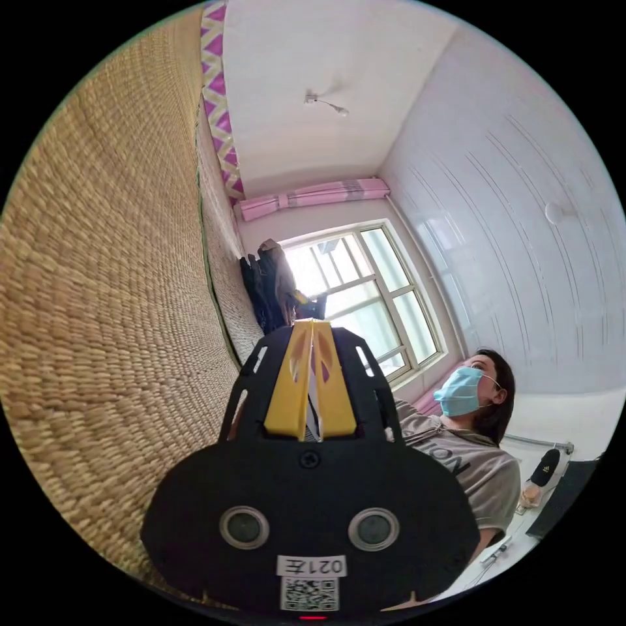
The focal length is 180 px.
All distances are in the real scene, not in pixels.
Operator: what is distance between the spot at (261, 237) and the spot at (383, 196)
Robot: 255.1 centimeters.
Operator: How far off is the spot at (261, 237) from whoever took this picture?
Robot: 267.4 centimeters.
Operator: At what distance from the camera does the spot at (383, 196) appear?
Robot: 309.3 centimeters.
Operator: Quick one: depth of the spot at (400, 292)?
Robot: 306.3 centimeters.
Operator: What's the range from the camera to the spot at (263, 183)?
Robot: 247.2 centimeters.
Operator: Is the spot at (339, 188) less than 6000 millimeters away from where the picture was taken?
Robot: Yes.
